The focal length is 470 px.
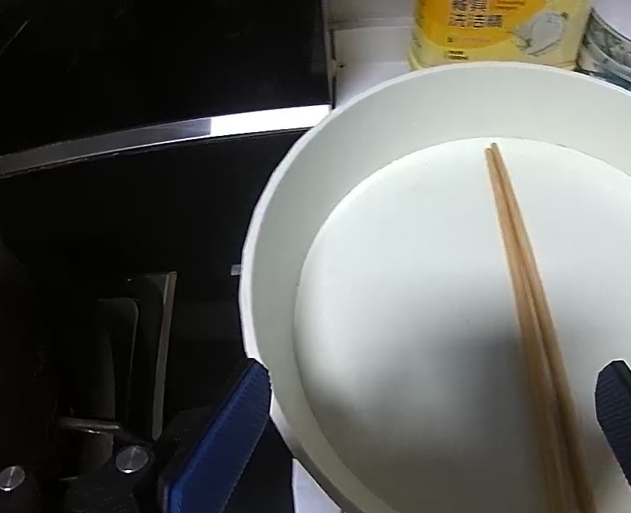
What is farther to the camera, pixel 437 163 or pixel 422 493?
pixel 437 163

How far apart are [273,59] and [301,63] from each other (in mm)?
21

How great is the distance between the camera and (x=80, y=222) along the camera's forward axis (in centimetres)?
34.8

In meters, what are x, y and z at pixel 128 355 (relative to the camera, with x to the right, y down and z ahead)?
(-0.118, 0.060, 0.272)

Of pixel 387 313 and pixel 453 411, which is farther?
pixel 387 313

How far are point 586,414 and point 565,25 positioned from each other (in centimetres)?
27.4

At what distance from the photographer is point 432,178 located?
288 mm

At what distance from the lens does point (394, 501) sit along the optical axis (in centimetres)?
18.9

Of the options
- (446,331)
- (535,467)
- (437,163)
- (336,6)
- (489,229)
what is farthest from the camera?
(336,6)

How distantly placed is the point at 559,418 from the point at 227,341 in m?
0.19

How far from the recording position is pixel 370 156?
11.12 inches

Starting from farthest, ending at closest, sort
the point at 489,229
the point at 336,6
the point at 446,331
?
the point at 336,6 > the point at 489,229 > the point at 446,331

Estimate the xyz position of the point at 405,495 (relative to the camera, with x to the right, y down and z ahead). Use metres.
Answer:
(0.035, 0.108, 0.191)

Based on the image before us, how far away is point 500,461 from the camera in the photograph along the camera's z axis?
0.631 feet

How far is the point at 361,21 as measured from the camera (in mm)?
383

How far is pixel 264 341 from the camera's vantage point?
0.628 feet

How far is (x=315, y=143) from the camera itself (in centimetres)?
24.3

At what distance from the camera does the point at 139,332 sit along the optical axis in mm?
281

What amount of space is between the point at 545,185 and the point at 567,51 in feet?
0.43

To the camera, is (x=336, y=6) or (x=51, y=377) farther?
(x=336, y=6)

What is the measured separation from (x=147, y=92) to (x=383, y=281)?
0.25 metres

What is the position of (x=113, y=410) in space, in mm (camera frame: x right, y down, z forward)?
(-103, 73, 208)

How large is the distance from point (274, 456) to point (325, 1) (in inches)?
11.42
